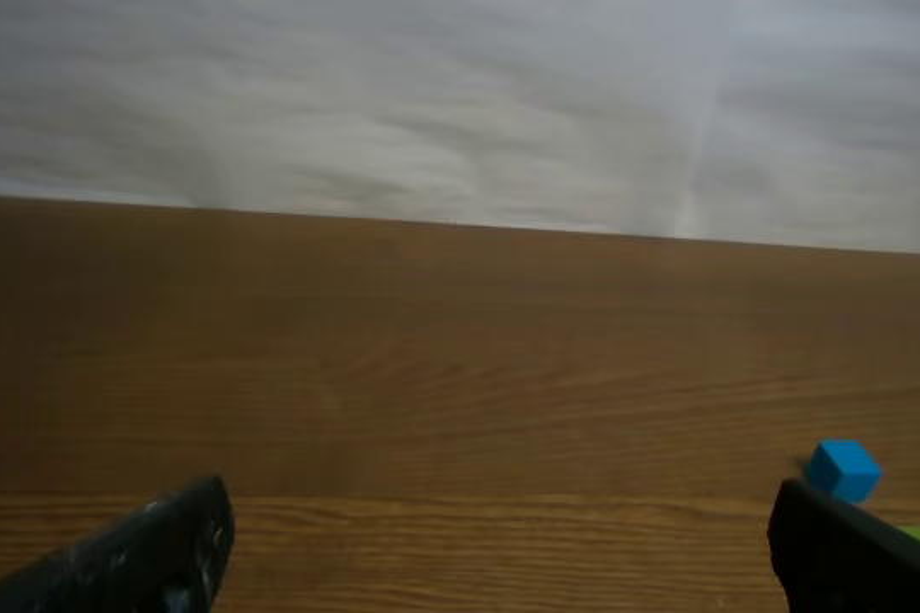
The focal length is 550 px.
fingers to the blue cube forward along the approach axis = 7 inches
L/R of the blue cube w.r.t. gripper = right
